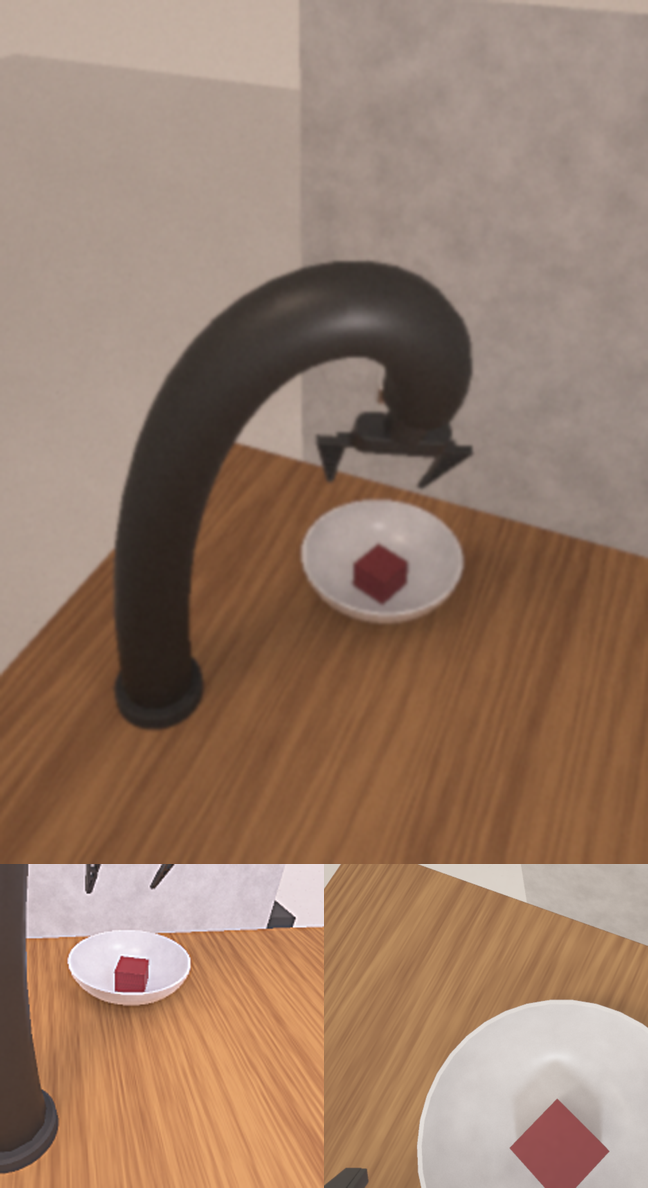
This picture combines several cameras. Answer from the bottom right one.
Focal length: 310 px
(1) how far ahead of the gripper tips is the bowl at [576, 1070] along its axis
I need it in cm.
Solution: 15.1 centimetres
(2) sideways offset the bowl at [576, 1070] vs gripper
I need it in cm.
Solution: right 4.5 centimetres
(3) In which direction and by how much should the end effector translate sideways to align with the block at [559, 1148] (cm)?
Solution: right 2.5 centimetres
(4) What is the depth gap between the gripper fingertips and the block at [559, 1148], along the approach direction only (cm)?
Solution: 9.5 centimetres
